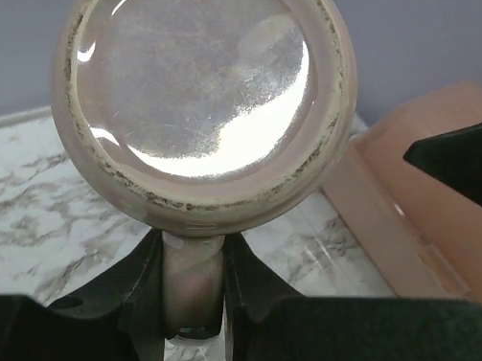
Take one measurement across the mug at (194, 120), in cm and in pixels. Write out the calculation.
True span ~ 7.6 cm
Opposite edges: (87, 180), (348, 36)
Apparent span = sqrt((348 - 87)**2 + (180 - 36)**2) = 298 px
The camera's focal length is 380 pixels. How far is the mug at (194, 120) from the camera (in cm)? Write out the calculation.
Distance from the camera = focal length * true span / apparent span = 380 * 7.6 / 298 = 9.7 cm
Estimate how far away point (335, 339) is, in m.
0.03
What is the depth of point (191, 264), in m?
0.11
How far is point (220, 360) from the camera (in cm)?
46.3
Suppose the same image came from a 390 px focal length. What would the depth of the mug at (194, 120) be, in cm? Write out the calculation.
Distance from the camera = focal length * true span / apparent span = 390 * 7.6 / 298 = 9.9 cm
